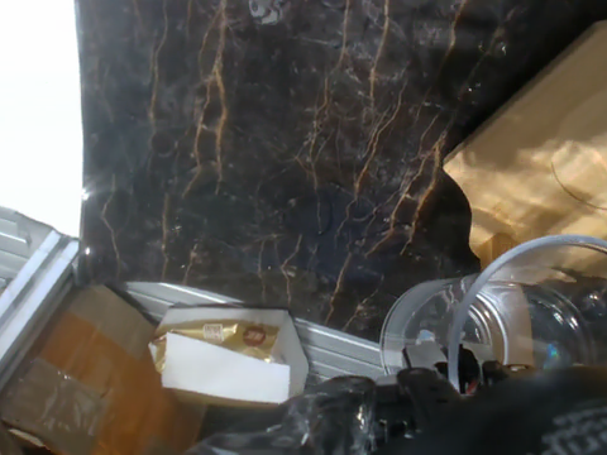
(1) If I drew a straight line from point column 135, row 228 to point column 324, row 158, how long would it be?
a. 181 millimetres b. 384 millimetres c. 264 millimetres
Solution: a. 181 millimetres
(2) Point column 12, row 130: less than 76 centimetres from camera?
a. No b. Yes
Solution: b. Yes
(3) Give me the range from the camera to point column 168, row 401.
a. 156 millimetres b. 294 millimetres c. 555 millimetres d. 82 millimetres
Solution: c. 555 millimetres
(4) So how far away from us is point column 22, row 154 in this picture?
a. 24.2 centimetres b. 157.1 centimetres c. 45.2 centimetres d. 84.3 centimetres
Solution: c. 45.2 centimetres
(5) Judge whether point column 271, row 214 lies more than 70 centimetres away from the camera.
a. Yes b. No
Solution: b. No
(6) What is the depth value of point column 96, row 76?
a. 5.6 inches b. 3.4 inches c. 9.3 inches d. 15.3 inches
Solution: d. 15.3 inches
